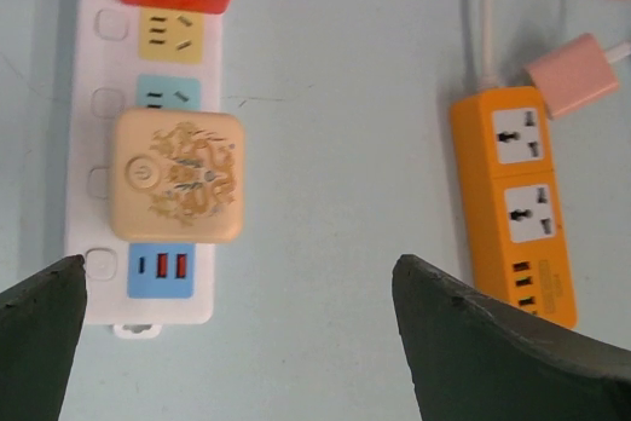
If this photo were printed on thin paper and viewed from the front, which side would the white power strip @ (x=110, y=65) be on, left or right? left
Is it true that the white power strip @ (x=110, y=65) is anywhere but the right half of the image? yes
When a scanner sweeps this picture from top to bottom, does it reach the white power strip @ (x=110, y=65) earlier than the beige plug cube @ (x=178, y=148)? yes
